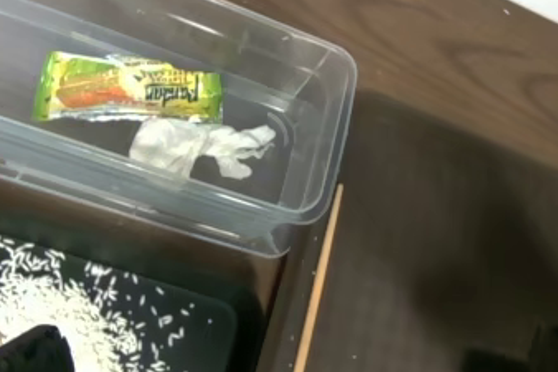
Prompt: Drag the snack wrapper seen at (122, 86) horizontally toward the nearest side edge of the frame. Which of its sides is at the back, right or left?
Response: right

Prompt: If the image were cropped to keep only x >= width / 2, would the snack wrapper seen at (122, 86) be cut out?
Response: yes

